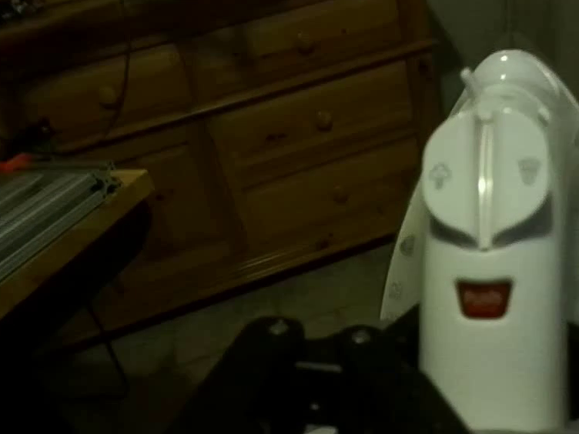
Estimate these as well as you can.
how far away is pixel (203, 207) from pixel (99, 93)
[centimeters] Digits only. 37.5
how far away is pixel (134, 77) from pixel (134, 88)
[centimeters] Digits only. 2.6
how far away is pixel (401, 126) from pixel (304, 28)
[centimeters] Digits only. 38.1
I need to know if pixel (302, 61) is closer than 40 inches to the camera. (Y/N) N.
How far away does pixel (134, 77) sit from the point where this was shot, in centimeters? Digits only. 137.6
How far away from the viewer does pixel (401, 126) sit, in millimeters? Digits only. 1571
